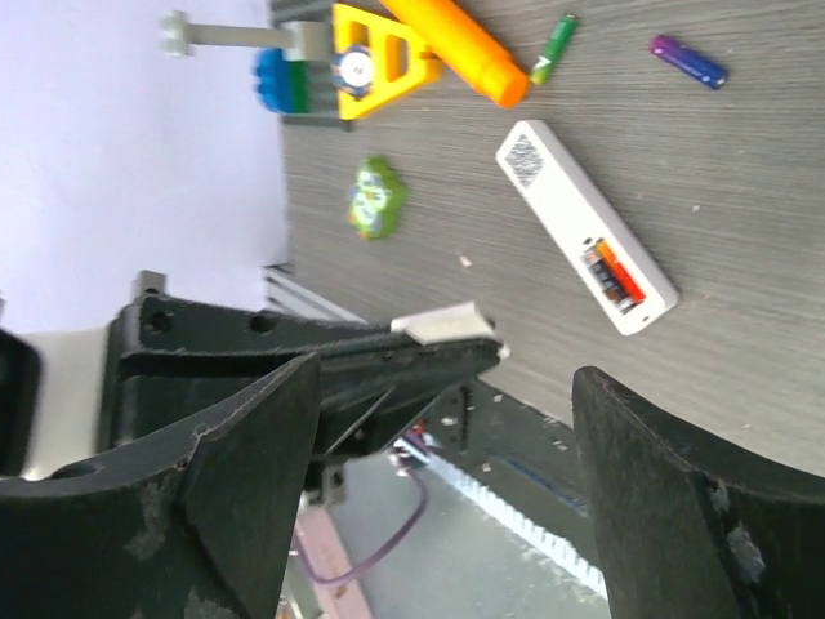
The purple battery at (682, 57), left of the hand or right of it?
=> Right!
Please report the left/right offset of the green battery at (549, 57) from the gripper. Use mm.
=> It comes to 60 millimetres to the right.
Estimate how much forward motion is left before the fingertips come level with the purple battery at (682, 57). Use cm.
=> 19.6 centimetres.
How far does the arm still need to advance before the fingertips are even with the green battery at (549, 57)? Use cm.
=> Roughly 25.4 centimetres ahead of the tips.
